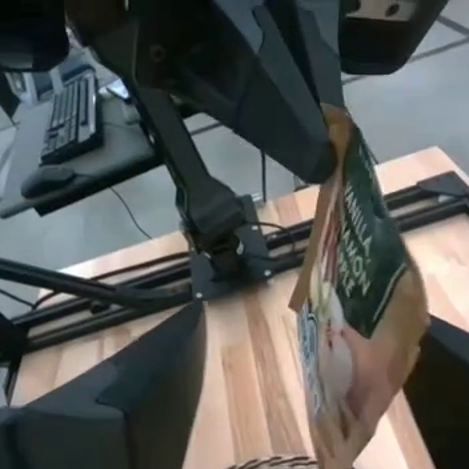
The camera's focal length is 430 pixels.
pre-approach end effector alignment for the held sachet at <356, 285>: 1.1 cm right and 1.5 cm up
